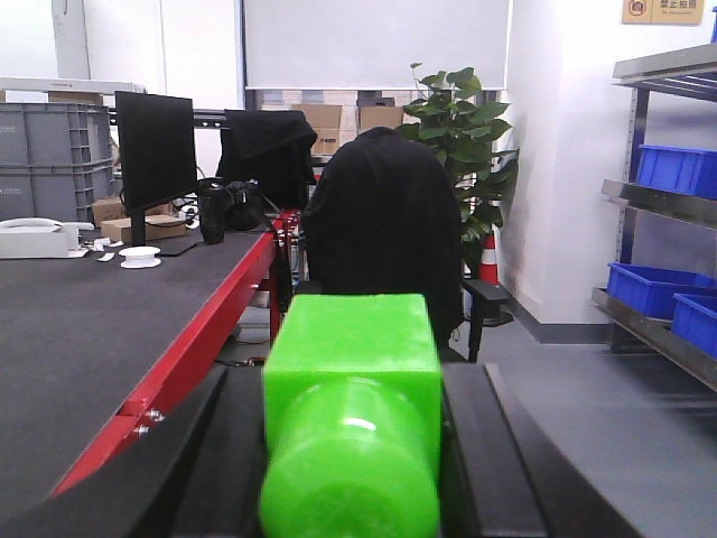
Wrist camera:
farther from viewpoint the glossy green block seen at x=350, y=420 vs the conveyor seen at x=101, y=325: The conveyor.
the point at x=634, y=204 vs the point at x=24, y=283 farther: The point at x=634, y=204.
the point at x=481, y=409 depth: 0.09 metres.
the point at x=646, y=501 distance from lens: 1.71 metres.
